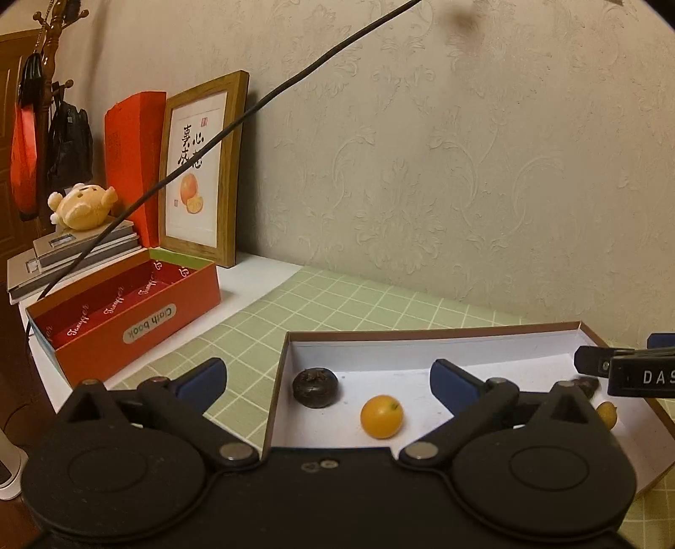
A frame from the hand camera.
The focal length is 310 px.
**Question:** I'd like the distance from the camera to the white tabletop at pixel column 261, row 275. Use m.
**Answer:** 0.501 m

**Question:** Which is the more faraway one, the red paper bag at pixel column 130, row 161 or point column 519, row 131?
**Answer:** the red paper bag at pixel column 130, row 161

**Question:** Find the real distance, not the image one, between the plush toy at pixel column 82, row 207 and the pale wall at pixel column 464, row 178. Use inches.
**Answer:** 30.4 in

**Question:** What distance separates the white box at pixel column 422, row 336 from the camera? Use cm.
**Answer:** 27.9 cm

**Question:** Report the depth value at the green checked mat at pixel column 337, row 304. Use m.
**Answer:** 0.409 m

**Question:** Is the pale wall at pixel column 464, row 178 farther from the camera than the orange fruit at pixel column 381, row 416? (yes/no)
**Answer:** yes

